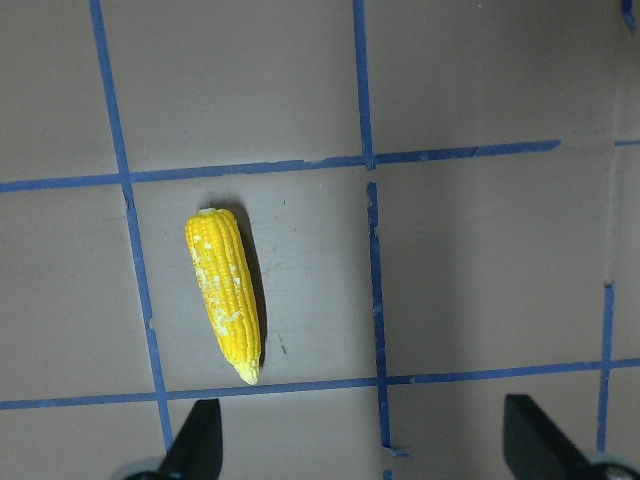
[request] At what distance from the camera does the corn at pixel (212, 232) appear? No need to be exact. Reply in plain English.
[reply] In camera coordinates, the corn at pixel (212, 232) has a depth of 42 centimetres.
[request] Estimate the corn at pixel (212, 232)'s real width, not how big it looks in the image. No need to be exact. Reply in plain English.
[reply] Edge to edge, the corn at pixel (212, 232) spans 5 centimetres.
